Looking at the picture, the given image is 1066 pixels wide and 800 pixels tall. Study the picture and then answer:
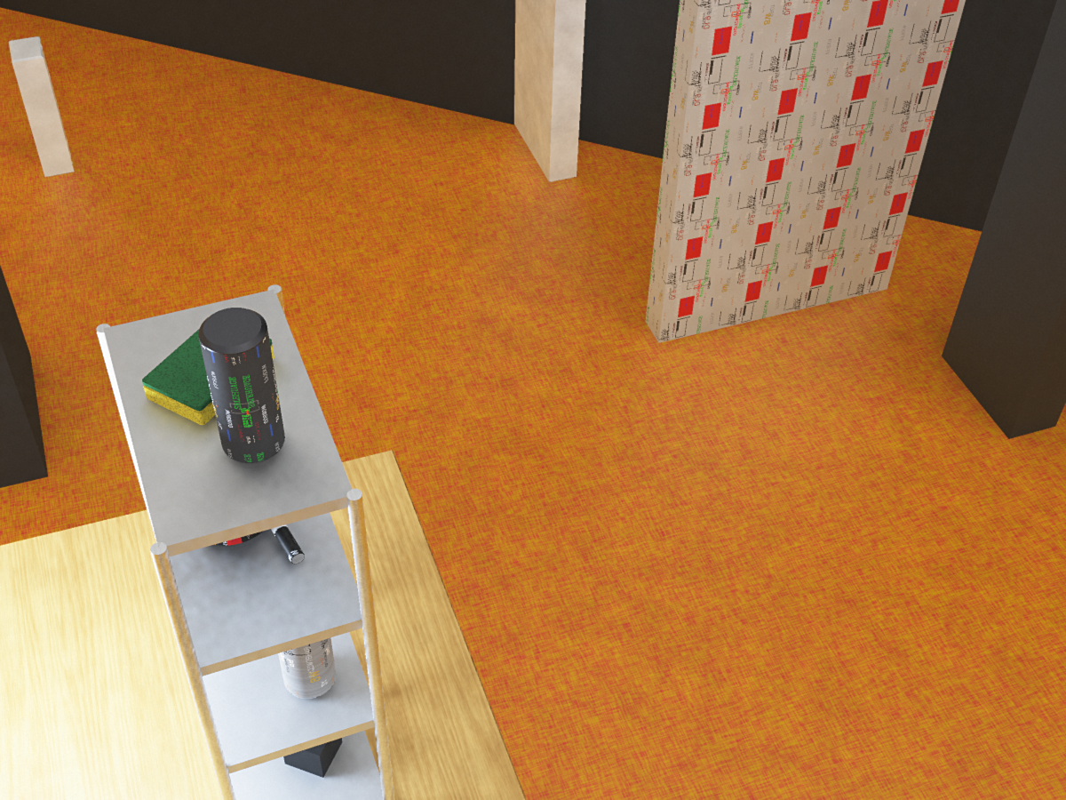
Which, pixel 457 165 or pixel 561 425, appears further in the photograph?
pixel 457 165

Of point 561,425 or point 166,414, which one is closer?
point 166,414

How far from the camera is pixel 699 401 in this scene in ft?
9.169

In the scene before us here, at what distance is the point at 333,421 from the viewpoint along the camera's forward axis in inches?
107.62

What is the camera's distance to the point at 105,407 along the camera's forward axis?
2.748m

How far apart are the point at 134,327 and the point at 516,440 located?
1.498 m

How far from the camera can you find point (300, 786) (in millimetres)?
1500

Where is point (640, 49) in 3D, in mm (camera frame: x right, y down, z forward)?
(251, -822, 3195)

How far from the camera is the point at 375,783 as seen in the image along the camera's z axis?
59.21 inches

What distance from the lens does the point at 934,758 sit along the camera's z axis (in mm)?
2231

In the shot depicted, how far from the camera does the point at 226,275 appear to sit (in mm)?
3041

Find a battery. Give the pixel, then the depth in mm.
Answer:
[289,544], 1282 mm

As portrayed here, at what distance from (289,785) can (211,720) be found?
279 millimetres

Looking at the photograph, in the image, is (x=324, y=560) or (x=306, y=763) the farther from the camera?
(x=306, y=763)

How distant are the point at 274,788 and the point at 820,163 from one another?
1728 millimetres

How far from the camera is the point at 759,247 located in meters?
2.812

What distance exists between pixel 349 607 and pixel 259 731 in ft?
0.658

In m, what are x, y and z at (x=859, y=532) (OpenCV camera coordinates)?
(0.614, 0.250, 2.561)
